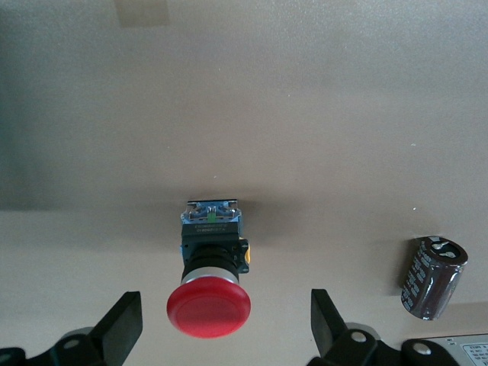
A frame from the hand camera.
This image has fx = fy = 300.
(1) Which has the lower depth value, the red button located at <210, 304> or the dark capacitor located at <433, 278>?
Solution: red button
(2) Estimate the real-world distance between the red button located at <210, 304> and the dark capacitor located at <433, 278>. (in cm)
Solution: 16.9
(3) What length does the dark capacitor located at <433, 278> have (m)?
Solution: 0.064
